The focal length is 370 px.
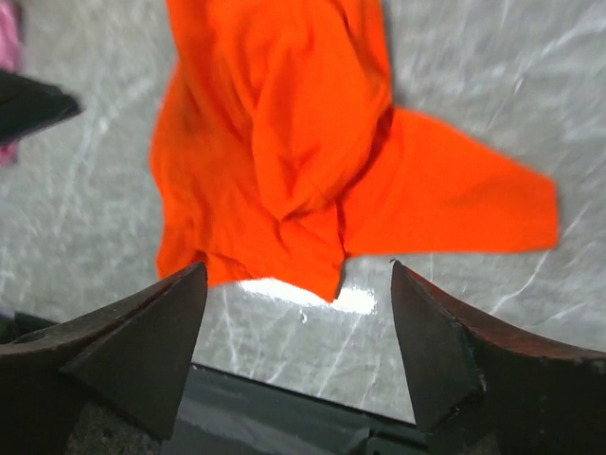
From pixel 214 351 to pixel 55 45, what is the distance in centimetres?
45.3

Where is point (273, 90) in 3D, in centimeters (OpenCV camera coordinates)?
(-3.1, -11.3, 31.0)

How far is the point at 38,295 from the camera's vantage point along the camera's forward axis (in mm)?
513

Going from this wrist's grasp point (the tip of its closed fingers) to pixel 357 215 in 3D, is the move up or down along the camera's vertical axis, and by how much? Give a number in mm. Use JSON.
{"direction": "up", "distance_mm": 27}

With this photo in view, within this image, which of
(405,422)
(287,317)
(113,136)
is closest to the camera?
(405,422)

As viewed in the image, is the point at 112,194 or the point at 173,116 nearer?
the point at 173,116

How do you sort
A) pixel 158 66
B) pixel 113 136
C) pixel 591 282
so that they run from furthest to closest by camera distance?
pixel 113 136 → pixel 158 66 → pixel 591 282

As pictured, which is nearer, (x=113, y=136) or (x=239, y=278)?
(x=239, y=278)

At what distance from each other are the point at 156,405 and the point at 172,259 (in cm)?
29.9

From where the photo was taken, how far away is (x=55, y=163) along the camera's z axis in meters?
0.49

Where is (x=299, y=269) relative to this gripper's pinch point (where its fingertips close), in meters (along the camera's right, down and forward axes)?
(-0.005, 0.022, 0.196)

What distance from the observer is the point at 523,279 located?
280mm

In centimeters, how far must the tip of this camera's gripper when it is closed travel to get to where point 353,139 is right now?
17.8

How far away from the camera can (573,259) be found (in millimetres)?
268

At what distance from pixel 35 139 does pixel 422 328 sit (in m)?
0.60

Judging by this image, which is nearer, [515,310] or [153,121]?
[515,310]

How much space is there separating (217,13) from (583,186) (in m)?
0.33

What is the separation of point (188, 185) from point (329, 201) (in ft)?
0.52

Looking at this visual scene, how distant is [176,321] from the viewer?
0.378 ft

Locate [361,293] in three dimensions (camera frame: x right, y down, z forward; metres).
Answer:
(0.045, 0.060, 0.331)

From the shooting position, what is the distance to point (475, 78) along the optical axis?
0.956ft

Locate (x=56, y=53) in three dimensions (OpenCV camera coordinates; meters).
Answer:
(-0.339, -0.229, 0.490)

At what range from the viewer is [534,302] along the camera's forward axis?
0.912 feet

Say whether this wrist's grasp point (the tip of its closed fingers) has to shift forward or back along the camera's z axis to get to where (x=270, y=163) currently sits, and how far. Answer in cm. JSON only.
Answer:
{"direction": "forward", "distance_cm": 16.6}

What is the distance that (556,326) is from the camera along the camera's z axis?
273 millimetres

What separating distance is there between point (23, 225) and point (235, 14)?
1.431 feet

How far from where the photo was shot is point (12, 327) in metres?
0.52
